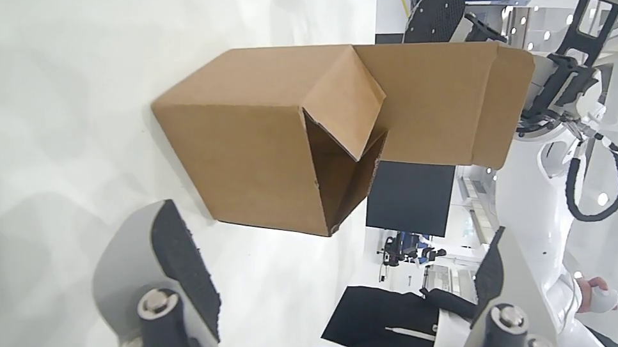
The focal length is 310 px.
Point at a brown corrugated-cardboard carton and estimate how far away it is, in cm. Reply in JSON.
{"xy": [281, 138], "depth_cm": 13.6}
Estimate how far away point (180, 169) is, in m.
0.167
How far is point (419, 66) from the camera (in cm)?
16.6
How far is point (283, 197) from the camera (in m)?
0.164
